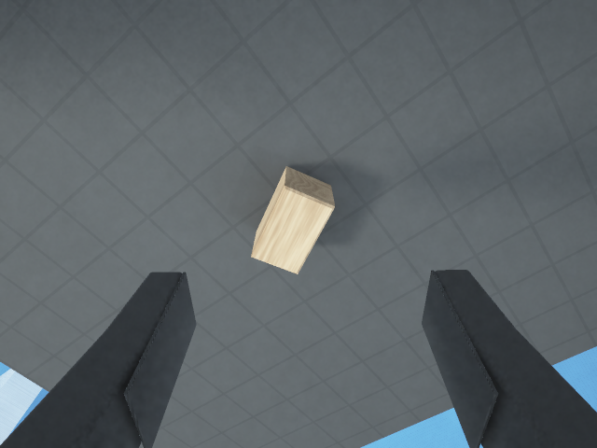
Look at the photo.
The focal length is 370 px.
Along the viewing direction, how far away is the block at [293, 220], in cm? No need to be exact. 16 cm
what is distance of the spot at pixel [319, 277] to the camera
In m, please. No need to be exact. 0.20 m
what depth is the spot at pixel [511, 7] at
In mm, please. 143 mm
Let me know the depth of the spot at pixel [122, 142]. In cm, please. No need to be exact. 17 cm
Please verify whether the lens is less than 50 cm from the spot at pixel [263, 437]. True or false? true
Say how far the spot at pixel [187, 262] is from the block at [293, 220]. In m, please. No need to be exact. 0.07 m
